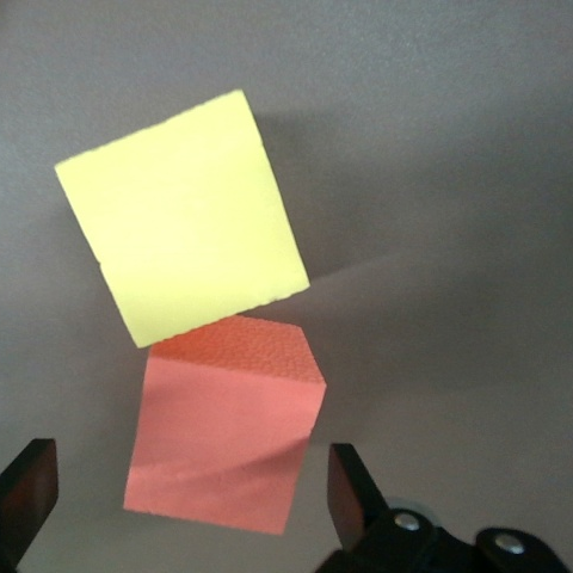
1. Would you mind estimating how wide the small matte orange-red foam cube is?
5.7 centimetres
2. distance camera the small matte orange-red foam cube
15.4 centimetres
